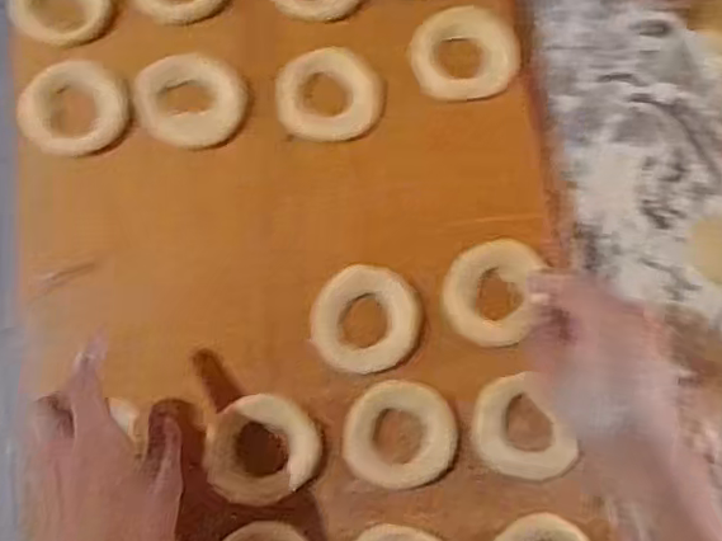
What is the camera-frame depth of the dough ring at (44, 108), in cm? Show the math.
Edges: (16, 108), (129, 108)
Real size across the line of sight ≈ 9.2 cm
Size in pixels = 129 - 16 = 113 px
Focal length ≈ 700 px
Depth = focal length * real size / size in pixels = 700 * 9.2 / 113 = 57.0 cm
